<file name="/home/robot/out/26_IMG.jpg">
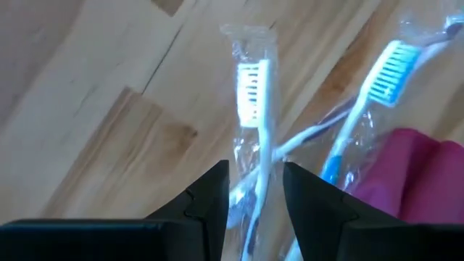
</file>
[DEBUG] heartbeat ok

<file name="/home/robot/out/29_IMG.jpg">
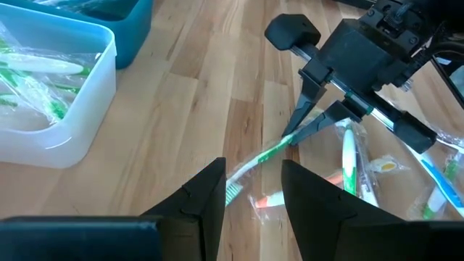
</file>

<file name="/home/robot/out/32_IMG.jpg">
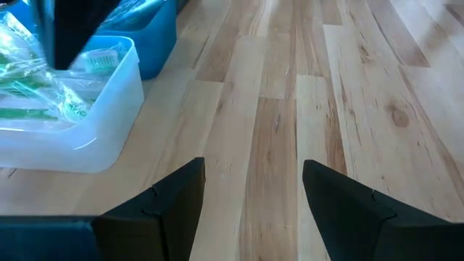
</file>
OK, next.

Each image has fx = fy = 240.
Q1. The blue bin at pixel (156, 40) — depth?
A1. 27.1 cm

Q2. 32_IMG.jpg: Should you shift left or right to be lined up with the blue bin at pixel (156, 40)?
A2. left

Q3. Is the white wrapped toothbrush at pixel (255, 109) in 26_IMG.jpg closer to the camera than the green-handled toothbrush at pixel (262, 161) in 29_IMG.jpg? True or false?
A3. true

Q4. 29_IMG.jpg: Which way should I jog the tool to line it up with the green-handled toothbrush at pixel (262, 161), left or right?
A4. right

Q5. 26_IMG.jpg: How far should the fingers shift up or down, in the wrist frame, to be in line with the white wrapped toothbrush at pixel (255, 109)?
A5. 2.3 cm up

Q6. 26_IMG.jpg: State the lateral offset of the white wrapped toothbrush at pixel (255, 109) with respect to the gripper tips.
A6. 0.2 cm right

